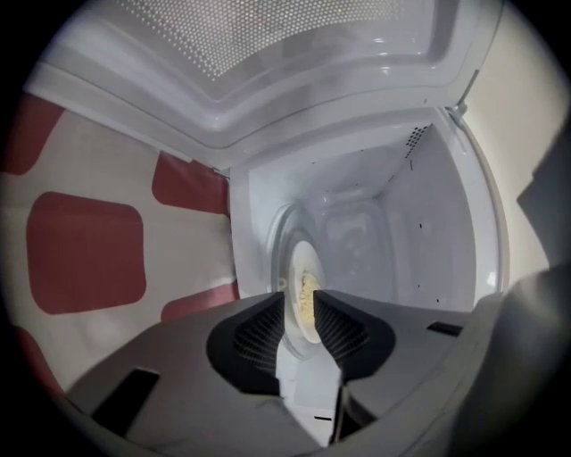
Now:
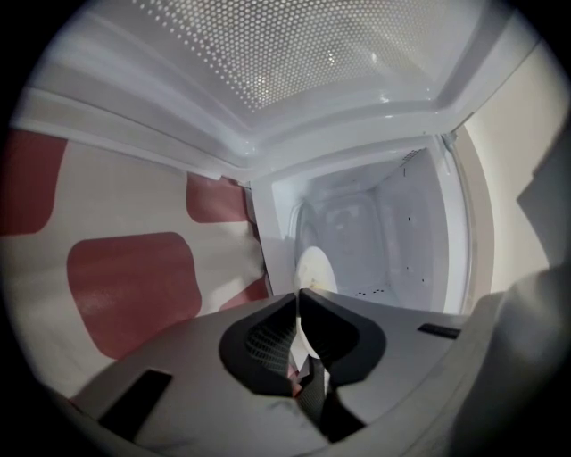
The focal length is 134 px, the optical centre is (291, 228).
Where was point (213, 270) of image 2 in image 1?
[167, 257]
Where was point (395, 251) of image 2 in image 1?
[405, 266]
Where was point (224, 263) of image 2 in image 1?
[183, 254]
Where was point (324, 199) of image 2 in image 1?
[325, 207]
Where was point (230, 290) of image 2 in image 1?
[186, 287]
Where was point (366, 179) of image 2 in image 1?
[370, 183]
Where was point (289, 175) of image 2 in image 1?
[269, 160]
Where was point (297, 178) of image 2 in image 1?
[280, 165]
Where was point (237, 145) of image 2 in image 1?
[203, 119]
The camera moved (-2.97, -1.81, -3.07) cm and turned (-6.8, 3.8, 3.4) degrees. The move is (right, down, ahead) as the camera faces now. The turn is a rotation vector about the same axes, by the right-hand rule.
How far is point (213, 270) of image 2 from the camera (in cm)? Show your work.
Match in image 1: (167, 257)
Lens distortion: too large to triangulate
Depth ≈ 10.8 cm
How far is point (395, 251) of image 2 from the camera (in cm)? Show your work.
Match in image 1: (405, 266)
Lens distortion: too large to triangulate
Depth ≈ 27.6 cm
